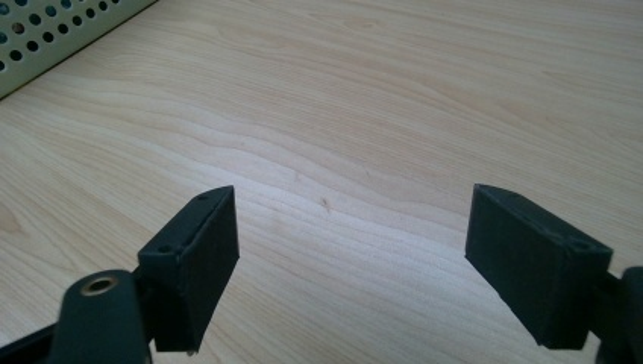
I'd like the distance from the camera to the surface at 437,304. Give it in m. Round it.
0.16 m
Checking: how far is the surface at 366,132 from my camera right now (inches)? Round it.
9 in
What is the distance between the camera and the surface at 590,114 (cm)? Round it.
24 cm
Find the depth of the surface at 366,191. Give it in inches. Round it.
8 in
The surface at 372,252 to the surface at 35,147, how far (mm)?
253 mm
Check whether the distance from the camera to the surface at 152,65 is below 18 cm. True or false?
false
